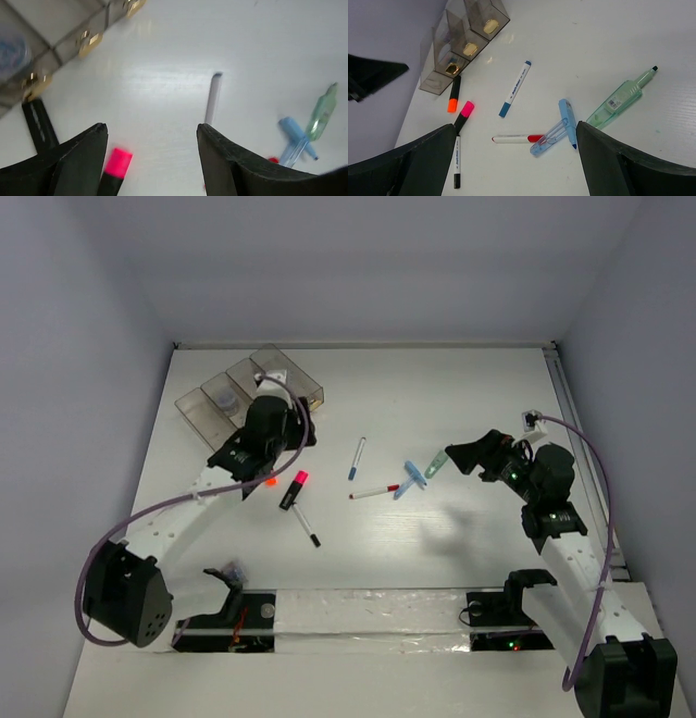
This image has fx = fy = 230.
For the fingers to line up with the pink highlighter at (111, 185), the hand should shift five centimetres left.
